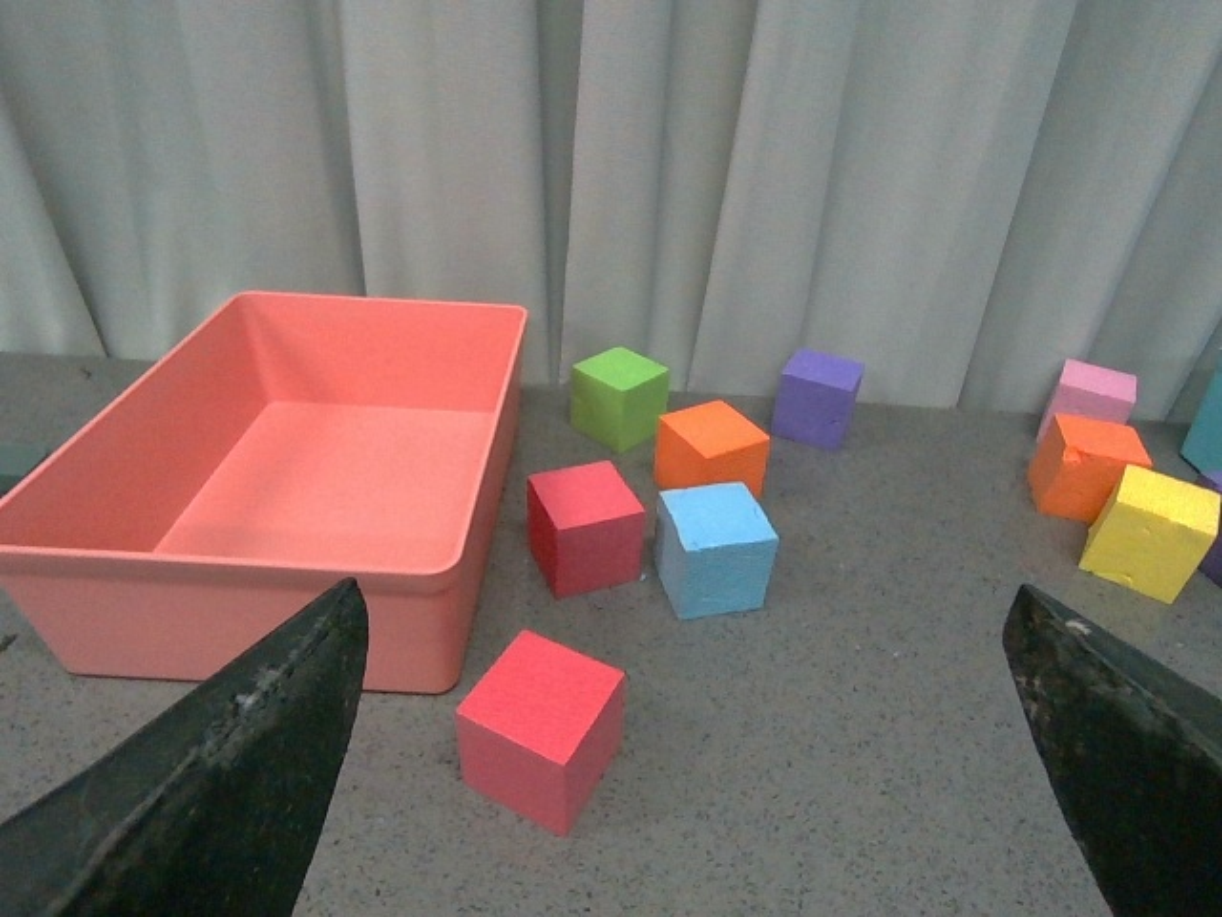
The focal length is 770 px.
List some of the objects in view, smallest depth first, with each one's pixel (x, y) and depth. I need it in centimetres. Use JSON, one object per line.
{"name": "pink cube", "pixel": [539, 732], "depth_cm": 34.5}
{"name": "light blue cube", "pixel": [716, 547], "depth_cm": 45.9}
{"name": "red cube", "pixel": [587, 526], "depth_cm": 47.2}
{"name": "yellow cube", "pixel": [1154, 532], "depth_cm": 52.0}
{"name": "purple cube", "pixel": [1211, 566], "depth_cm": 55.7}
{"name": "orange cube", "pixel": [711, 442], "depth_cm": 55.8}
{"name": "orange cube", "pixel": [1077, 463], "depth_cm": 58.4}
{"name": "green cube", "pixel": [619, 396], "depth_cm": 62.0}
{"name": "pink plastic bin", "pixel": [287, 447], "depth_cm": 62.8}
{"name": "gray curtain", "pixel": [961, 201], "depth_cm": 64.1}
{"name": "purple cube", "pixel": [818, 392], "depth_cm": 64.8}
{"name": "pink cube", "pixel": [1083, 388], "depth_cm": 66.3}
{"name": "teal cube", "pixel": [1201, 447], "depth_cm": 67.5}

